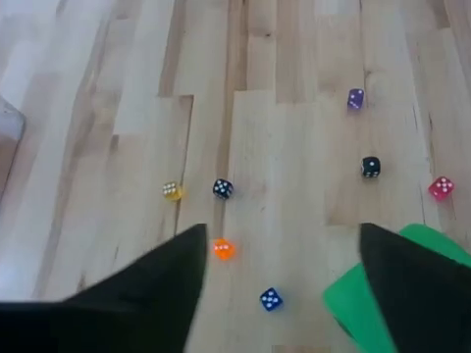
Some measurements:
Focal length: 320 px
gripper advance to level with the die seen at [442, 188] (m): 0.13
the die seen at [442, 188] left or right of hand: right
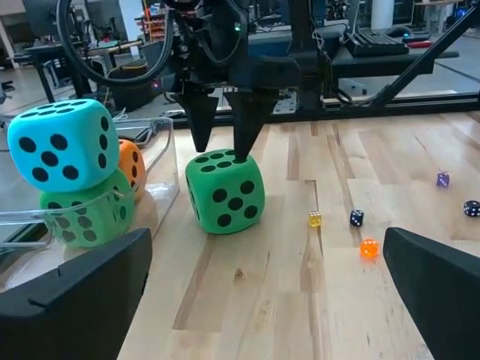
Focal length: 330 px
gripper advance to level with the orange-red die seen at [131, 159] (m): 0.35
the orange-red die seen at [131, 159] left or right of hand: left
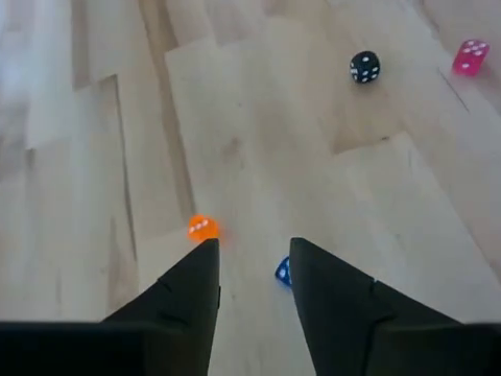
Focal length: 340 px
gripper advance to level with the tiny pink die seen at [470, 55] (m): 0.11
the tiny black die seen at [363, 66] left or right of hand: right
